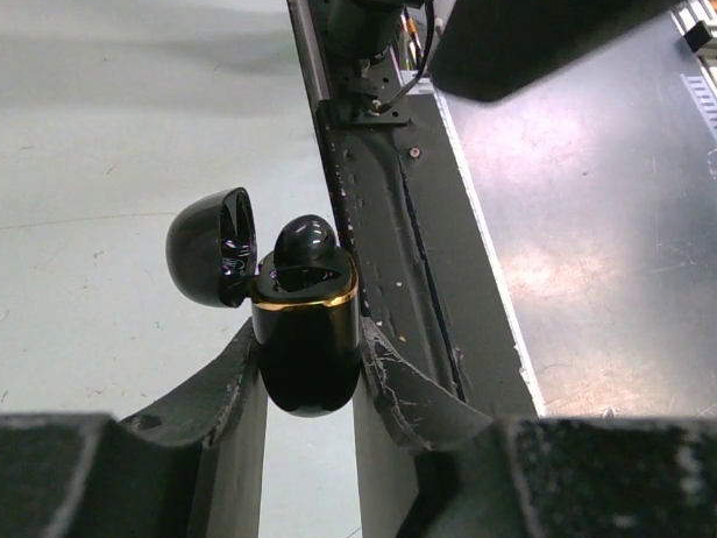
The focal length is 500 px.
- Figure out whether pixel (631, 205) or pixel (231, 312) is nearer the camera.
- It looks like pixel (231, 312) is nearer.
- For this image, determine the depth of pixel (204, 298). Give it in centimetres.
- It's about 9 cm away.
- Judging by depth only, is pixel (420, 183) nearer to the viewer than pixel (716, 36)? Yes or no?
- Yes.
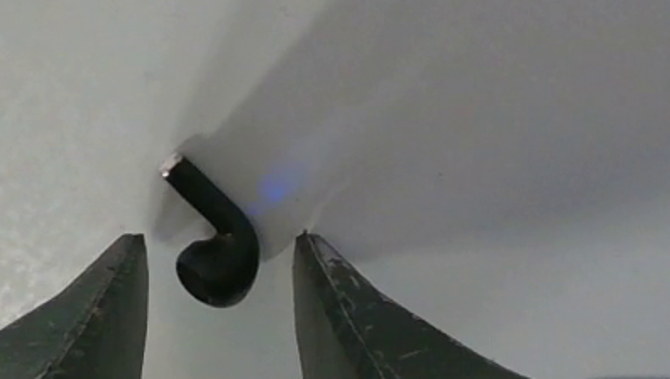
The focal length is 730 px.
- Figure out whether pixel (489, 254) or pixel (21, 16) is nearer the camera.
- It looks like pixel (21, 16) is nearer.
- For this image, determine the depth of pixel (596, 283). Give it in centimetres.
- It's about 16 cm away.
